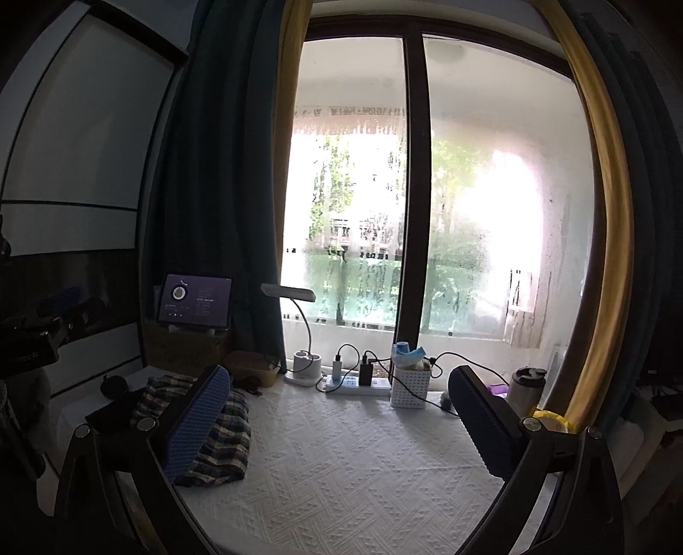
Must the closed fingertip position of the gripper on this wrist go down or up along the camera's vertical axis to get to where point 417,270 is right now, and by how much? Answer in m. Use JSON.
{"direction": "up", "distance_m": 0.100}

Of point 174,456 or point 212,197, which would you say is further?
point 212,197

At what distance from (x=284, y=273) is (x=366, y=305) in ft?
0.916

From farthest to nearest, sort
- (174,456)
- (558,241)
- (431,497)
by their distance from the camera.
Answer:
(558,241) → (431,497) → (174,456)

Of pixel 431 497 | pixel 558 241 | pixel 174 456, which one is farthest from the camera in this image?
pixel 558 241

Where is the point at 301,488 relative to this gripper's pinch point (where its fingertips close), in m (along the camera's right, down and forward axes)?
(-0.063, 0.295, 0.224)

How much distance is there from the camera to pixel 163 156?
24.79 inches

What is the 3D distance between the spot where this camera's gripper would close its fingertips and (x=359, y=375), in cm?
61.6

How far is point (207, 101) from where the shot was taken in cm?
63.6

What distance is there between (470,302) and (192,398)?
781 millimetres

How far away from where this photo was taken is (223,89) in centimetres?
59.8

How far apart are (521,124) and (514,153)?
140mm

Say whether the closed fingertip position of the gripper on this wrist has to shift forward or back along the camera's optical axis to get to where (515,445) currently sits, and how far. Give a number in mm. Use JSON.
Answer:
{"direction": "back", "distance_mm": 72}

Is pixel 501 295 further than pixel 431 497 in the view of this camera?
Yes

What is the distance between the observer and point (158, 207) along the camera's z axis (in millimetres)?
684

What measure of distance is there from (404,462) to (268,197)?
694 mm

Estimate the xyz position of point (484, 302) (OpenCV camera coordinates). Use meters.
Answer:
(0.443, 0.031, 0.709)

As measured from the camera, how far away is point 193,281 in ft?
2.403

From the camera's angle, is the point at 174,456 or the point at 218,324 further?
the point at 218,324

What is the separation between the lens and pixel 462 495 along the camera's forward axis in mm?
315

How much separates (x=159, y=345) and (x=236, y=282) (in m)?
0.317

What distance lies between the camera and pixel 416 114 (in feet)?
2.171

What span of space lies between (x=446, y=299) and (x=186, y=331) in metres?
0.758

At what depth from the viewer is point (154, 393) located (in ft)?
1.410

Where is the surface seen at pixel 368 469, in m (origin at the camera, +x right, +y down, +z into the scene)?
(0.057, 0.331, 0.412)

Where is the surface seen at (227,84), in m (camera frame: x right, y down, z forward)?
(-0.349, -0.657, 0.585)

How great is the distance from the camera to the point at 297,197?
0.801 m
